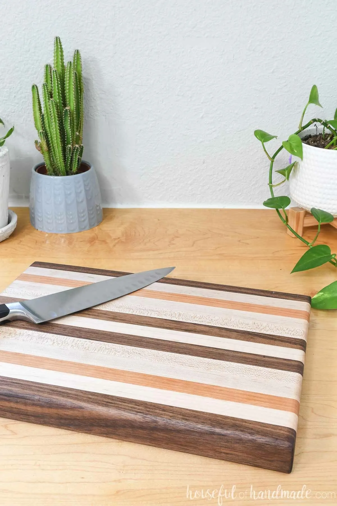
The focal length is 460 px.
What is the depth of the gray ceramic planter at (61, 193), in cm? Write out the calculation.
Opposite edges: (29, 198), (101, 198)
Real size ≈ 14.8 cm
Size in the image = 101 - 29 = 72 px
Depth = focal length * real size / size in the image = 460 * 14.8 / 72 = 94.6 cm
